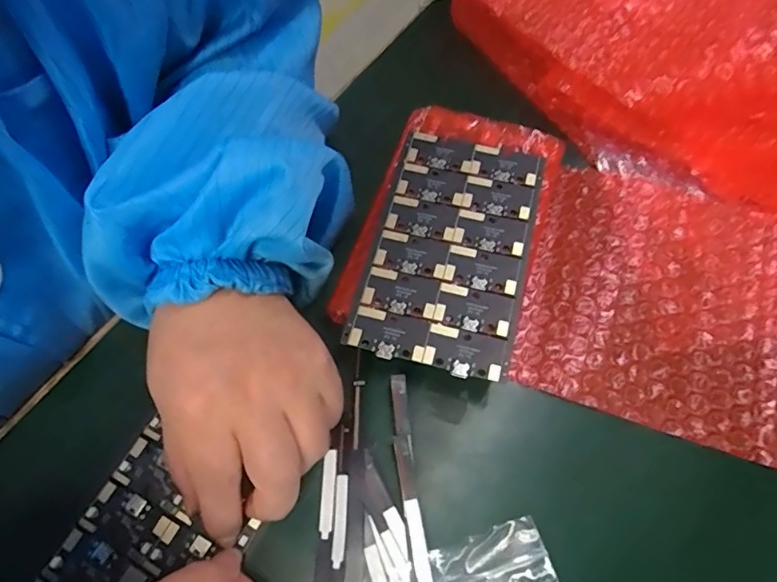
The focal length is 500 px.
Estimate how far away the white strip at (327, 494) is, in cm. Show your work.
Edges: (331, 449), (324, 539)
Physical span ≈ 4.2 cm
Span in pixels = √((331 - 324)² + (539 - 449)²) = 90 px
Depth = focal length · physical span / span in pixels = 500 · 4.2 / 90 = 23.3 cm
